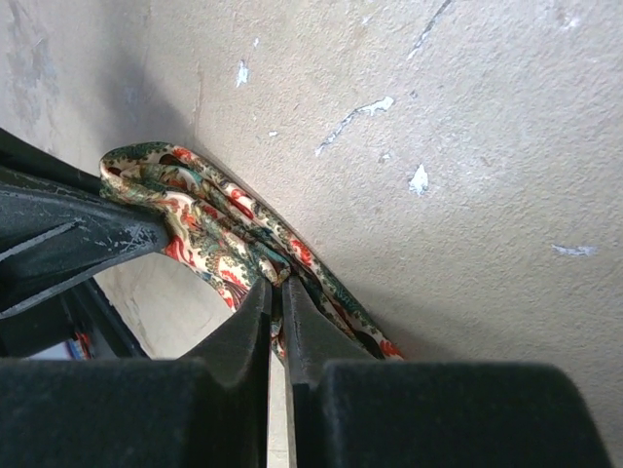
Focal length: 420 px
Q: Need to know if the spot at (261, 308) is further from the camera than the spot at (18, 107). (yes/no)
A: No.
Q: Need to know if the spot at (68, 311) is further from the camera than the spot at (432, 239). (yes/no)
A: Yes.
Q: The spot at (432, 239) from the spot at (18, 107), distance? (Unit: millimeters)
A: Approx. 360 mm.
